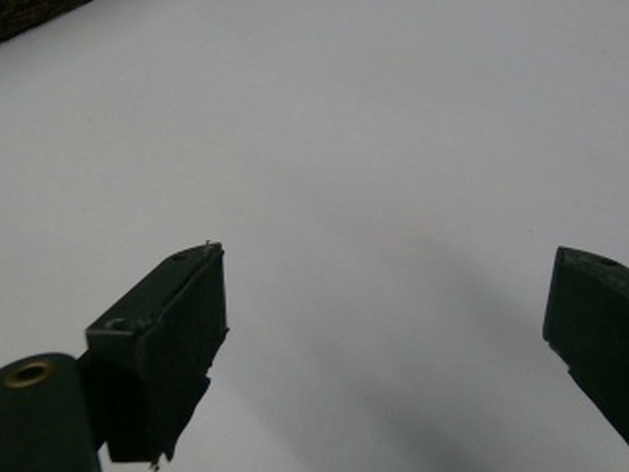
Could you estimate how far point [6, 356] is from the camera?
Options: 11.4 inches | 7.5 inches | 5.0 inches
7.5 inches
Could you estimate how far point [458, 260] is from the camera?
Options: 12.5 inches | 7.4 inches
7.4 inches
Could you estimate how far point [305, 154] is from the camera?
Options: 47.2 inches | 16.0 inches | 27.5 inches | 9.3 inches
9.3 inches
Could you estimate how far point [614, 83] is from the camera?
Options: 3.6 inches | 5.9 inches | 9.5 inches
9.5 inches
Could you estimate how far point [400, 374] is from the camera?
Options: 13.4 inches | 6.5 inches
6.5 inches
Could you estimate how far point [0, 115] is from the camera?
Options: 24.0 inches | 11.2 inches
11.2 inches
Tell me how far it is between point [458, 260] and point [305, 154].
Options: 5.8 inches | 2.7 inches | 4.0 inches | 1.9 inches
4.0 inches
